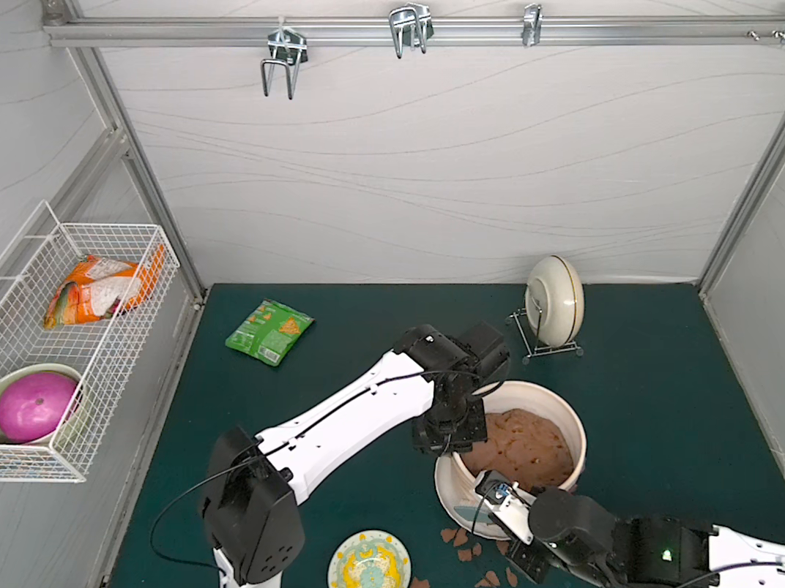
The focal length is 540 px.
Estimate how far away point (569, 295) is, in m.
0.976
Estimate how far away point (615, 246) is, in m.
1.198
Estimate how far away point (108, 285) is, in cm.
72.7
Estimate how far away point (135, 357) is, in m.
0.703
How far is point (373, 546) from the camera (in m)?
0.833
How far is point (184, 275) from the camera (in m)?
1.190
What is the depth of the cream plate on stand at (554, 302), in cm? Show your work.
Opposite edges: (554, 255), (554, 348)
True size ≈ 17.7 cm
Size in the image = 348 - 255 = 93 px
Depth = focal length · true size / size in the image = 540 · 17.7 / 93 = 102.8 cm
